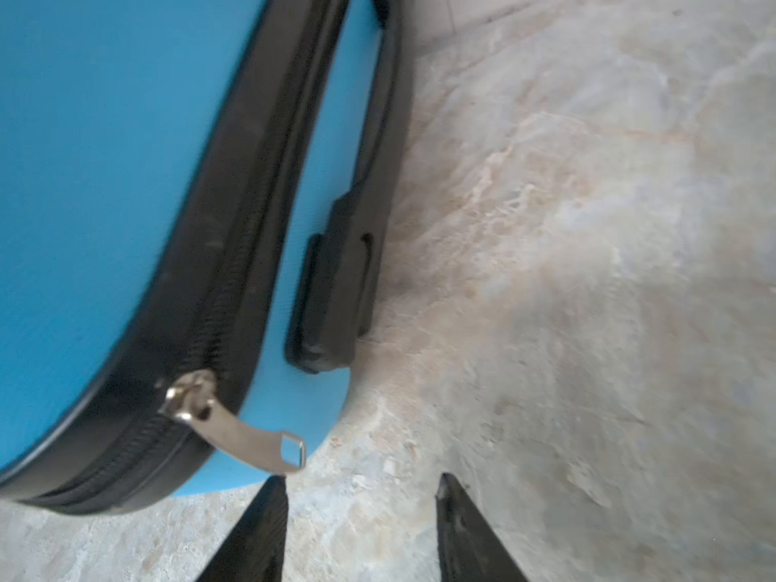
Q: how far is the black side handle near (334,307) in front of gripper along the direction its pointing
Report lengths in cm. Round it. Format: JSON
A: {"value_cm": 4}
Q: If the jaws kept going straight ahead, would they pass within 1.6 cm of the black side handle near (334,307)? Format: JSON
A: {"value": false}
